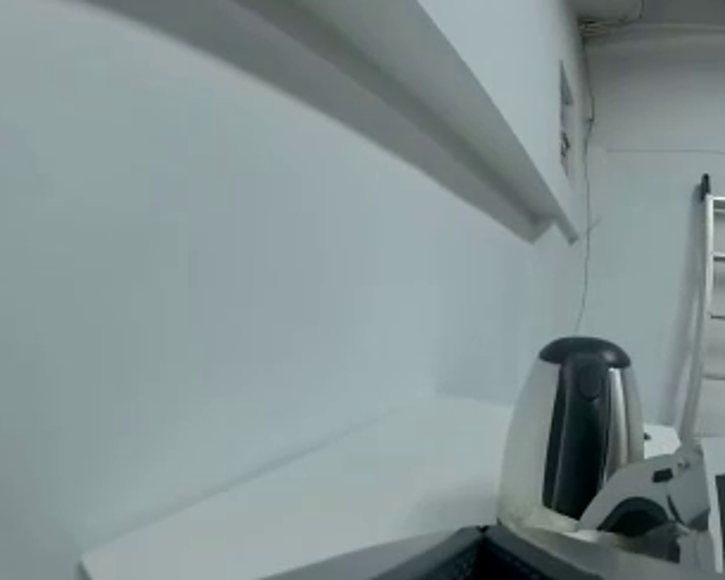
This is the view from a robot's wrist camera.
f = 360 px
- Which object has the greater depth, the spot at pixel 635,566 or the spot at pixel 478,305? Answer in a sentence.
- I think the spot at pixel 478,305.
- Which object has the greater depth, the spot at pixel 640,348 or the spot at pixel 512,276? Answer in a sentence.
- I think the spot at pixel 640,348.
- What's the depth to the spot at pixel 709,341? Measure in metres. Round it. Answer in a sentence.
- It's 1.4 m away.
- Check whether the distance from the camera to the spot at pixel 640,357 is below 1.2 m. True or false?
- false
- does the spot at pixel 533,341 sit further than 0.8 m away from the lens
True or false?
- true
